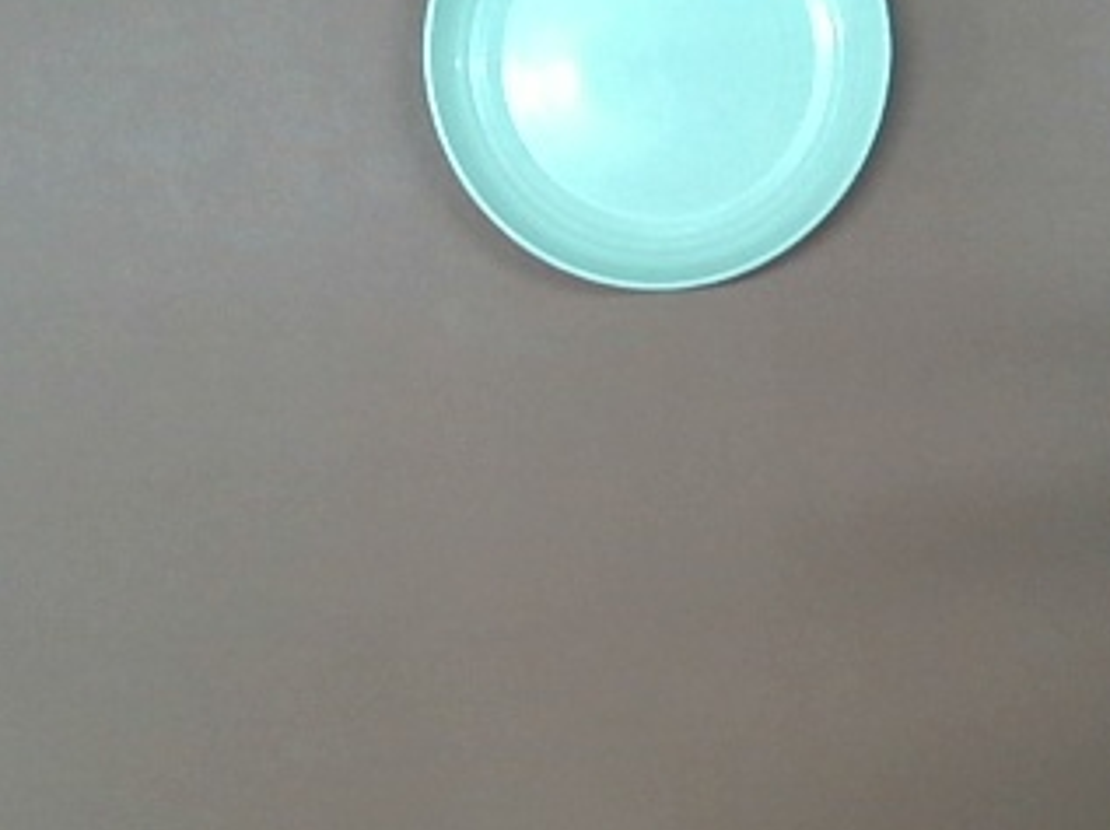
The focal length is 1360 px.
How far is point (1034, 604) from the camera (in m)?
0.64
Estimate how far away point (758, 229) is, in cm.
59.8
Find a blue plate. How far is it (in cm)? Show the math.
Location: (653, 22)
Edges: (425, 50), (887, 50)
Apparent size = 887 - 425 = 462 px
True size: about 19.8 cm
Distance from the camera = focal length * true size / apparent size = 1360 * 19.8 / 462 = 58.3 cm
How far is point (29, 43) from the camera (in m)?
0.60
